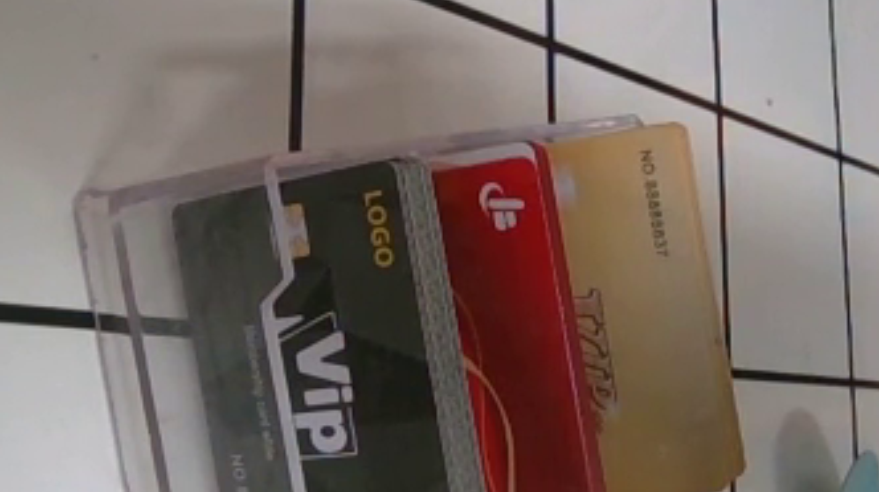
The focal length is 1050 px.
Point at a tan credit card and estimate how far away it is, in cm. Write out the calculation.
Pixel: (652, 342)
Edge pixels: (580, 325), (716, 302)
Apparent span = sqrt((716 - 580)**2 + (325 - 302)**2) = 138 px
True span ~ 3.2 cm
Depth = focal length * true span / apparent span = 1050 * 3.2 / 138 = 24.3 cm
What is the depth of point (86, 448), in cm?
21.7
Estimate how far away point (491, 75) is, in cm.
31.3
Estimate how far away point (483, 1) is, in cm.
31.5
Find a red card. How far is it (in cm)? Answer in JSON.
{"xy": [499, 212], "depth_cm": 22.8}
